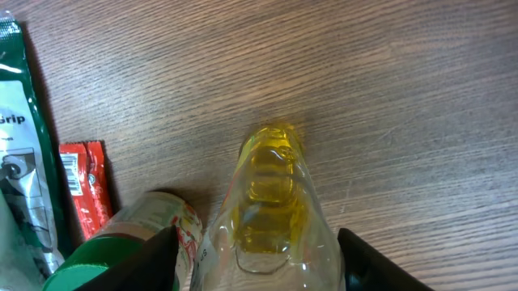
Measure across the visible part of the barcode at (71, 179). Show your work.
True span ≈ 3.2 cm
Edges: (68, 153), (73, 195)
Span in the image = √((73 − 68)² + (195 − 153)²) = 42 px
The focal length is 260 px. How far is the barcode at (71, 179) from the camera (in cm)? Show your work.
Depth = focal length × true span ÷ span in the image = 260 × 3.2 ÷ 42 = 19.8 cm
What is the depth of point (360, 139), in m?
0.18
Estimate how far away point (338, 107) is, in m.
0.18
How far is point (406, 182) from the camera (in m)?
0.19
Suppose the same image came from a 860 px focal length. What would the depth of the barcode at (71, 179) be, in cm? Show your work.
Depth = focal length × true span ÷ span in the image = 860 × 3.2 ÷ 42 = 65.5 cm
